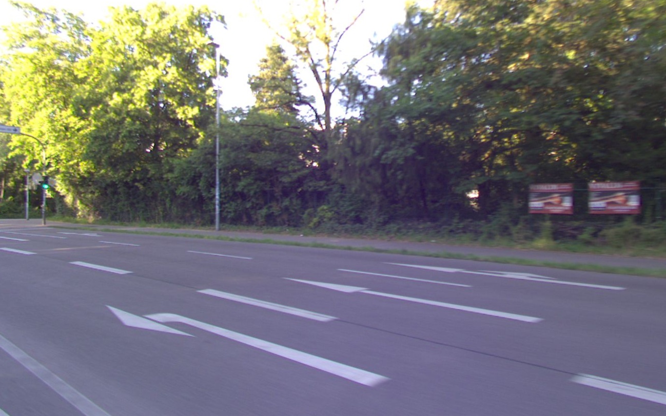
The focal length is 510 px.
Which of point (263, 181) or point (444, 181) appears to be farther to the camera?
point (263, 181)

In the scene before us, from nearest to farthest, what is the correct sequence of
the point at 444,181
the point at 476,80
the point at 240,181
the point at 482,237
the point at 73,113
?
the point at 476,80 < the point at 482,237 < the point at 444,181 < the point at 240,181 < the point at 73,113

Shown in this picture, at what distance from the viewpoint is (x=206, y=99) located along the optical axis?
30242 millimetres

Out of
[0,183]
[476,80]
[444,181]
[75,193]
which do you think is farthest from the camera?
[0,183]

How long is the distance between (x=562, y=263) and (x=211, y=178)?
1850 centimetres

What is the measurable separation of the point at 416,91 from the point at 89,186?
89.7 feet

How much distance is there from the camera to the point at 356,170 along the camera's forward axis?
61.8 ft

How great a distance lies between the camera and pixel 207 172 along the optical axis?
81.9ft

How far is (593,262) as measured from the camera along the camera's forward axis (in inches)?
402

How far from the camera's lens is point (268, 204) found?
80.2 feet

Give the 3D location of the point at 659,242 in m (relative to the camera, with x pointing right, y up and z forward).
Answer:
(8.16, -0.83, 12.80)

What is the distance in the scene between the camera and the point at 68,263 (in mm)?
11827

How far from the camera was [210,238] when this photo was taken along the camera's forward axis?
735 inches

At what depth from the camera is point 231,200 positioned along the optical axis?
24.9 meters

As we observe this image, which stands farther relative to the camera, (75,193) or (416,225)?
(75,193)

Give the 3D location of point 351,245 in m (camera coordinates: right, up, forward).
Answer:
(0.52, -1.05, 14.63)

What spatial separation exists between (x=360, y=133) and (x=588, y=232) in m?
7.99

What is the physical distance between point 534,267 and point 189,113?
23210 millimetres

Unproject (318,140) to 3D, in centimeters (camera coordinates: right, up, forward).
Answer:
(-75, 338, 2616)

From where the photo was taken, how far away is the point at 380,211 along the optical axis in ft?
61.5

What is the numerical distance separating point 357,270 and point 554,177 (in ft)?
34.9

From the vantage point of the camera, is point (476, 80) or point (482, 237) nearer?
point (476, 80)

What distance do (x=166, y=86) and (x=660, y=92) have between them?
971 inches
